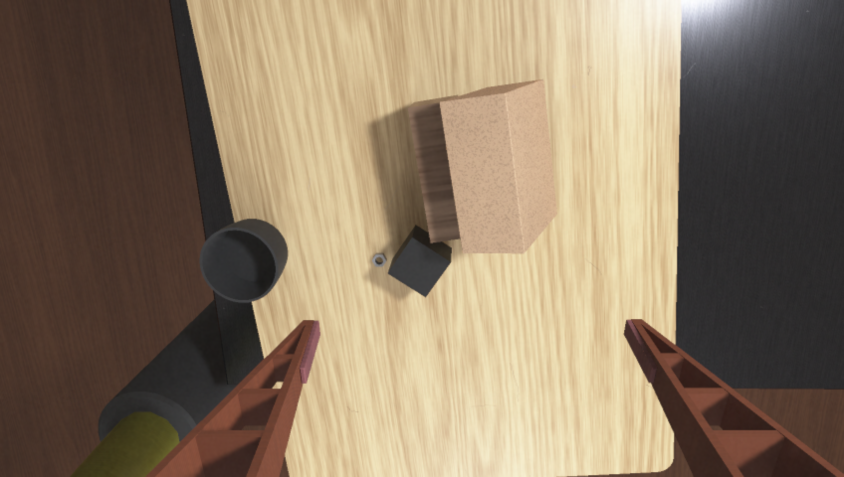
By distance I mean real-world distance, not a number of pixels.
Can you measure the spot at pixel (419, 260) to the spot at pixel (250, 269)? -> 13.9 centimetres
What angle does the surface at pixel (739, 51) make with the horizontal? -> 0°
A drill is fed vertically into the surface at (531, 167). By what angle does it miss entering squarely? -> 67°
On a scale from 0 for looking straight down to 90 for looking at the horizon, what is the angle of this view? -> 18°
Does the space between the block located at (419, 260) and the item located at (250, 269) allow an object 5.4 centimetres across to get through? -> yes
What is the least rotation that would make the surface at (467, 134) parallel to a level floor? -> 23°
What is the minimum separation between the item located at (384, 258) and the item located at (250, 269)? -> 6.5 centimetres
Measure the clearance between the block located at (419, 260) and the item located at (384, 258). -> 0.4 centimetres
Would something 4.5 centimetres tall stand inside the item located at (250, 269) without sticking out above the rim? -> no
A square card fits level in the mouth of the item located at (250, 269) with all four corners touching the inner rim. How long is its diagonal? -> 5.4 centimetres
